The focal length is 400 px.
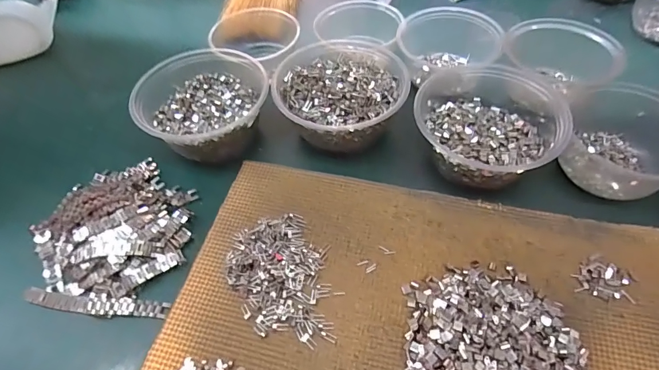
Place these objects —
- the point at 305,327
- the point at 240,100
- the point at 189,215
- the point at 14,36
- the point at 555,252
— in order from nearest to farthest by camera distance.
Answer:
the point at 305,327 → the point at 555,252 → the point at 189,215 → the point at 240,100 → the point at 14,36

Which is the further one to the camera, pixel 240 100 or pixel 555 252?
pixel 240 100

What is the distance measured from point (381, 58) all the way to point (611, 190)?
25.7 cm

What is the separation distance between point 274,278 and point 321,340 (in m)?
0.062

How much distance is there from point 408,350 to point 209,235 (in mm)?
197

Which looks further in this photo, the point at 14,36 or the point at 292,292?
the point at 14,36

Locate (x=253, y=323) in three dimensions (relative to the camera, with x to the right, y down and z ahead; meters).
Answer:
(-0.059, 0.108, 0.314)

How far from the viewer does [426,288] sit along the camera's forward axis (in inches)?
12.69

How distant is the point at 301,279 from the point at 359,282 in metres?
0.048

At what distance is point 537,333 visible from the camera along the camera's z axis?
0.286 meters

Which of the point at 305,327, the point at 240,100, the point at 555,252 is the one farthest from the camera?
the point at 240,100

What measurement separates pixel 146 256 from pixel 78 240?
2.41 inches

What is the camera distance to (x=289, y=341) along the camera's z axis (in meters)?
0.306

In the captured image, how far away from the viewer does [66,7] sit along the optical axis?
628mm

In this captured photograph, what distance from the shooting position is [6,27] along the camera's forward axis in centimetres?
51.8

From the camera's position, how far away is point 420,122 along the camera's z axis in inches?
14.44

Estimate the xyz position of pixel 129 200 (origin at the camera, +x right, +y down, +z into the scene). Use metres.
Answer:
(-0.184, 0.015, 0.373)

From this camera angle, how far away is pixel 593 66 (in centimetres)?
51.0

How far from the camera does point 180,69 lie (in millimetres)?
446

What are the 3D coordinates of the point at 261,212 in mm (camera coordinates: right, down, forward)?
(-64, 26, 380)

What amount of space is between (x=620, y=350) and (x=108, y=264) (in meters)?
0.406

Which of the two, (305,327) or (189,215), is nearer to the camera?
(305,327)

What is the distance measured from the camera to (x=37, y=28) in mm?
535
